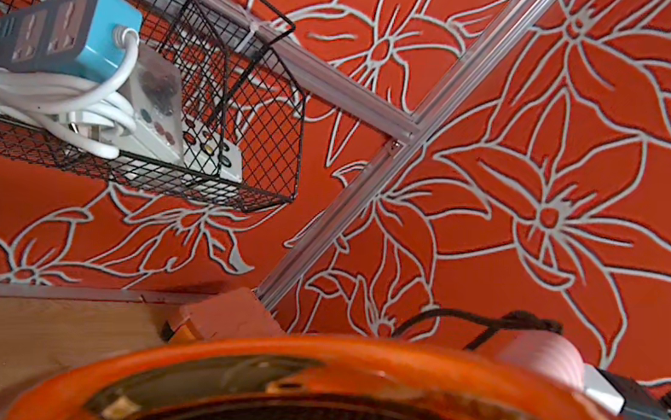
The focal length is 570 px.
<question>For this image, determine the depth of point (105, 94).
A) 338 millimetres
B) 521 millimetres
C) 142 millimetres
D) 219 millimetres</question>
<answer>A</answer>
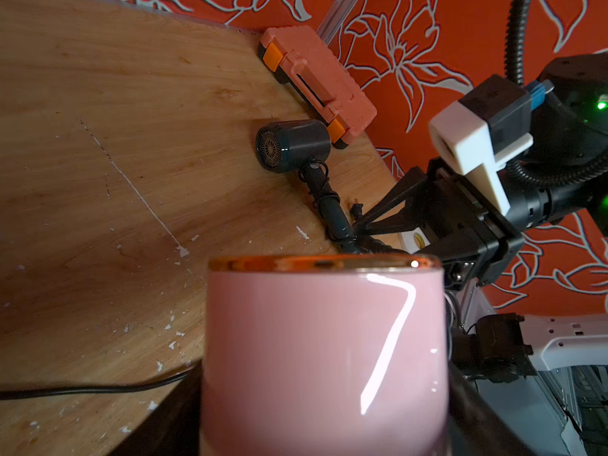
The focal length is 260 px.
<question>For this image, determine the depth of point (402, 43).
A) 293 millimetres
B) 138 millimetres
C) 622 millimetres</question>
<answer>C</answer>
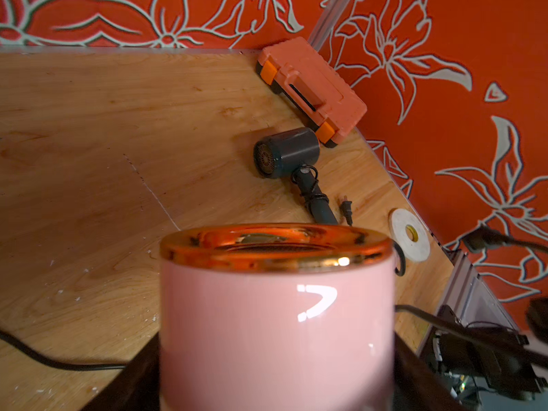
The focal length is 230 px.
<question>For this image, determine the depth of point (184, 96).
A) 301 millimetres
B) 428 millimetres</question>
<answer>B</answer>
